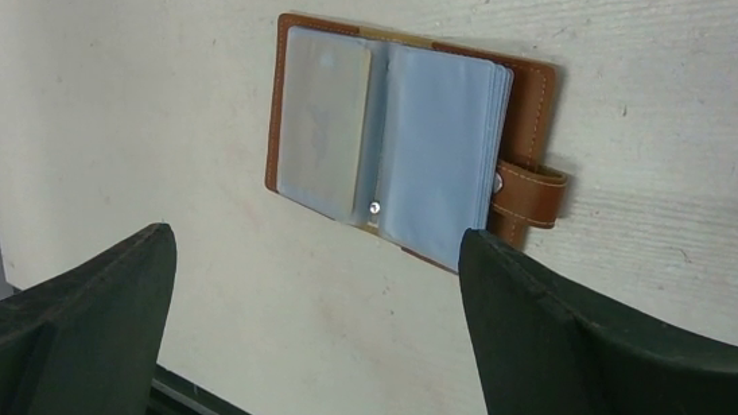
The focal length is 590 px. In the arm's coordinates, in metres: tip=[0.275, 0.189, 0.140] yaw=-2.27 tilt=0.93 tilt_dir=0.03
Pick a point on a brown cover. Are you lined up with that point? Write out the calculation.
Brown cover: at (527, 200)
Going straight down, the gripper lands at: (523, 157)
Gap right in the picture ≈ 0.006 m
Gap up in the picture ≈ -0.015 m
Picture right, in the arm's axes = (cos(yaw), sin(yaw)) = (cos(-2.27), sin(-2.27)) = (-0.644, -0.765)
Picture up, in the arm's axes = (-sin(yaw), cos(yaw)) = (0.765, -0.644)
Move = gap right × picture right + gap up × picture up = 0.006 × (-0.644, -0.765) + (-0.015) × (0.765, -0.644) = (-0.015, 0.005) m
Goal = tip + move = (0.275, 0.189) + (-0.015, 0.005) = (0.260, 0.194) m
Length of the move = √((-0.015)² + 0.005²) = 0.016 m
Lined up (within 0.02 m)? 0.016 < 0.02, so yes
